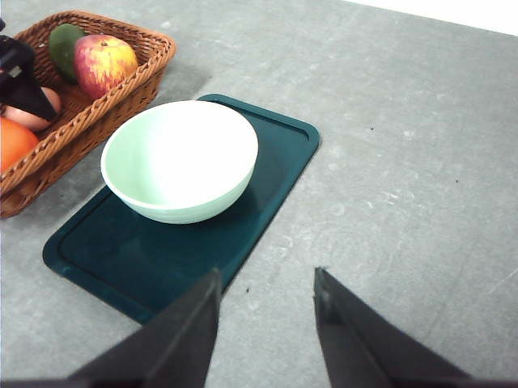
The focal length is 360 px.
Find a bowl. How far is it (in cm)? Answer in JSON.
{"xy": [179, 162], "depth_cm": 36.6}
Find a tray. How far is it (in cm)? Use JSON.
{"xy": [137, 262], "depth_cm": 31.5}
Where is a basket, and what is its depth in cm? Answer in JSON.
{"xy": [87, 121], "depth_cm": 35.3}
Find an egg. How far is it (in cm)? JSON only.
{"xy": [29, 120], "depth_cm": 38.6}
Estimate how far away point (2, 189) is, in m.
0.299
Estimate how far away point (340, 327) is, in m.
0.091
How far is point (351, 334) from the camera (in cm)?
8.3
